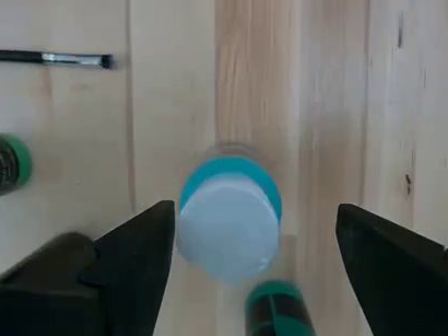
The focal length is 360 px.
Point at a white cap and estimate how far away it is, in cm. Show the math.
Pixel: (227, 223)
Edge pixels: (205, 268), (258, 187)
Size in pixels = √((258 - 205)² + (268 - 187)²) = 97 px
Real size ≈ 2.4 cm
Depth = focal length · real size / size in pixels = 360 · 2.4 / 97 = 8.9 cm
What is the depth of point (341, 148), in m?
0.185
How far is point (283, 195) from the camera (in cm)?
18.9
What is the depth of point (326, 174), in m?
0.187
